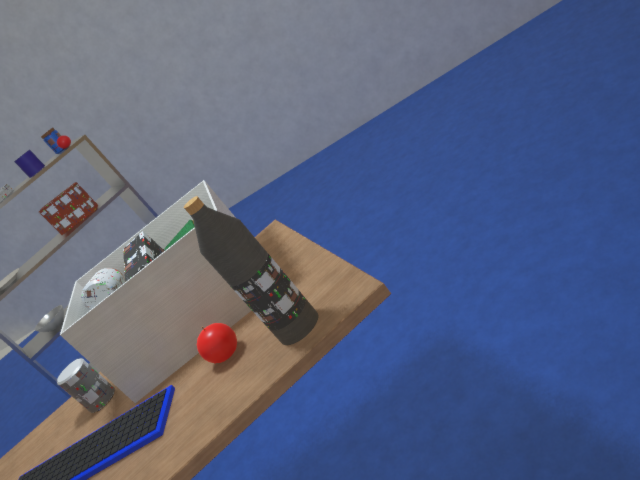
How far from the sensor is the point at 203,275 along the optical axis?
4.212 ft

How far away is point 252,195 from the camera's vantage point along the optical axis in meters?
4.828

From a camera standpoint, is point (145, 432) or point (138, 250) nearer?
point (145, 432)

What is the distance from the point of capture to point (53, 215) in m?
2.923

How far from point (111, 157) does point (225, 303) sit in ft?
12.518

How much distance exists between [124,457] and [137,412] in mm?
97

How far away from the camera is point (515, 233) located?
238.0 cm

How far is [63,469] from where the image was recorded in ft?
4.108

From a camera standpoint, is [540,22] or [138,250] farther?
[540,22]

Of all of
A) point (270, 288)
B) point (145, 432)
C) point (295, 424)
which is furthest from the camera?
point (295, 424)

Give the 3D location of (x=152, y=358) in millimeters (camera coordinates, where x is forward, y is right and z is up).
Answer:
(1308, -352, -249)

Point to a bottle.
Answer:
[252, 273]

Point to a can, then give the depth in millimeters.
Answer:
[86, 385], 1383 millimeters

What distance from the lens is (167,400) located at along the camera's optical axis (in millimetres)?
1221

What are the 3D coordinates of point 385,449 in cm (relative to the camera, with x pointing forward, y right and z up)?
(192.3, 20.3, -64.8)

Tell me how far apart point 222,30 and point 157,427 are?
3582 millimetres

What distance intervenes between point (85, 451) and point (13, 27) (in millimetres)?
3967

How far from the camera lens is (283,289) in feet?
3.572

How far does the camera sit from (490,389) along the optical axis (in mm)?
1854
